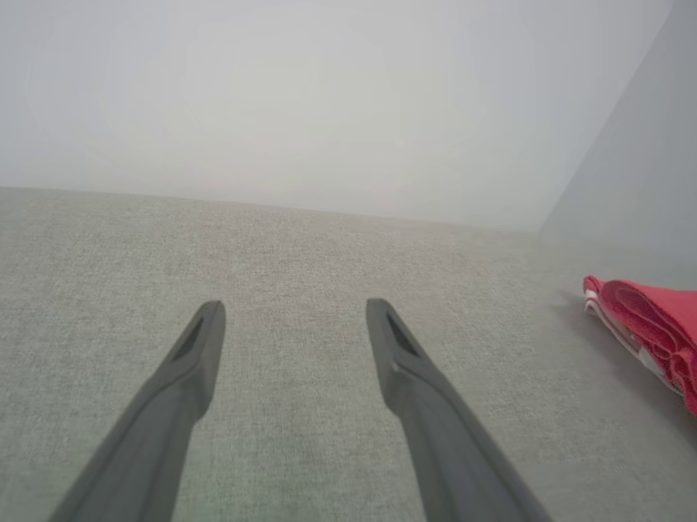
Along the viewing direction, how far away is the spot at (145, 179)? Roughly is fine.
0.50 m

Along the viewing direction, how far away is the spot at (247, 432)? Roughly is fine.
0.16 m

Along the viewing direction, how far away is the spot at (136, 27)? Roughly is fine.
0.39 m

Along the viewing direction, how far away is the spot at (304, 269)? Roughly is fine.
0.27 m

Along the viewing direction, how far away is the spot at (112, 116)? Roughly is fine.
0.44 m

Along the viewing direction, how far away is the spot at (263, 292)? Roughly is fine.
0.24 m

